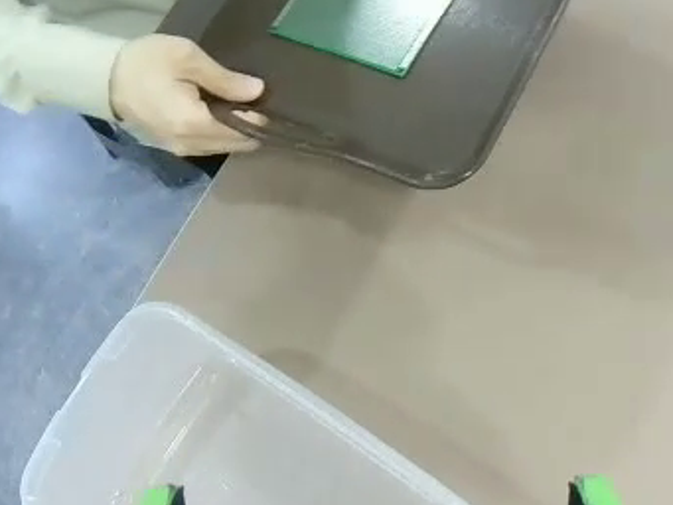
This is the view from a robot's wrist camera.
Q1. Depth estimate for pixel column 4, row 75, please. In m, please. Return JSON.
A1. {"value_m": 0.480}

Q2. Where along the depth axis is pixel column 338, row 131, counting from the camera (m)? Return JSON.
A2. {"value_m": 0.450}

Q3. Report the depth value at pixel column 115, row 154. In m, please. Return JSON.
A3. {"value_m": 1.810}

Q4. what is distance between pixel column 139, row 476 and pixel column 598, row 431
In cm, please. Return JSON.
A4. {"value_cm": 37.8}

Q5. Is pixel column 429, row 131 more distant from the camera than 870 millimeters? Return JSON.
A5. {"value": false}

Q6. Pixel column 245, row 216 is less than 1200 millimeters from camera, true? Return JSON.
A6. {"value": true}

